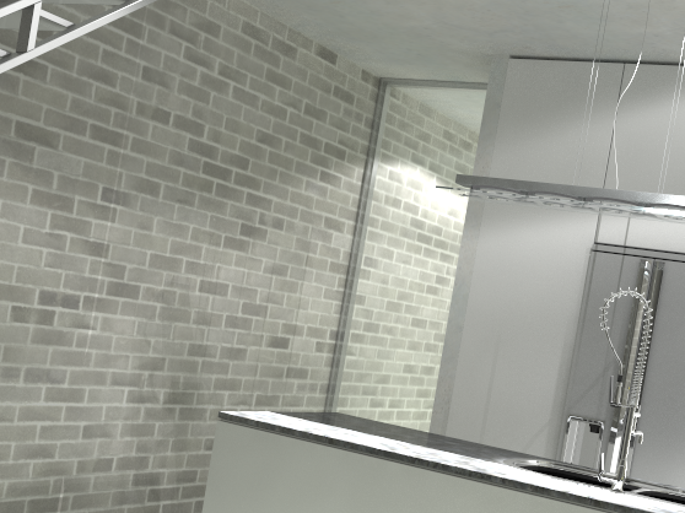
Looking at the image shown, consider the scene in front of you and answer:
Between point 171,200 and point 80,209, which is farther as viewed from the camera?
point 171,200

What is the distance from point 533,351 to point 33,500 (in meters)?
2.59

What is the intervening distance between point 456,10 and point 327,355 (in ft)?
8.41

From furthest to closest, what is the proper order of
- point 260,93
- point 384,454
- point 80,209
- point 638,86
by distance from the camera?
point 260,93, point 638,86, point 80,209, point 384,454

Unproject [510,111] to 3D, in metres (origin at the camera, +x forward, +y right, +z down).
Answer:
(5.98, 0.92, -0.80)

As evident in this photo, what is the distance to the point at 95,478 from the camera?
17.8 ft

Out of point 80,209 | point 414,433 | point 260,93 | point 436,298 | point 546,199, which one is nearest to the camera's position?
point 546,199

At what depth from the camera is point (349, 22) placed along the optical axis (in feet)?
19.7

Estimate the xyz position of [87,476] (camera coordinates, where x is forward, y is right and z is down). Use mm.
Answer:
(5372, -1238, 1077)

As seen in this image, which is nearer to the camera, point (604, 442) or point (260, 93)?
point (604, 442)

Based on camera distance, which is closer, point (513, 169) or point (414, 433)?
point (414, 433)

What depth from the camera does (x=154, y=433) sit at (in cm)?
575

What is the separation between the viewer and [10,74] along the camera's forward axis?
4.76 meters

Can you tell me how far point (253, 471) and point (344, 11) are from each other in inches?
105

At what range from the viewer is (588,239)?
18.5 ft

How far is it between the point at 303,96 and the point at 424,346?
1.69 m

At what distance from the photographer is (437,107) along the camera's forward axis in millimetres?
6969

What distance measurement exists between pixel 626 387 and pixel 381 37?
7.81 feet

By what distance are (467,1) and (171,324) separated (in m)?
2.22

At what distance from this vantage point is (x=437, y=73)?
678 cm

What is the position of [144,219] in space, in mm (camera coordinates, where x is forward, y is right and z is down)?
(5517, -972, -179)

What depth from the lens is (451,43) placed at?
6036 mm

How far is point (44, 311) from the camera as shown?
5.04 m
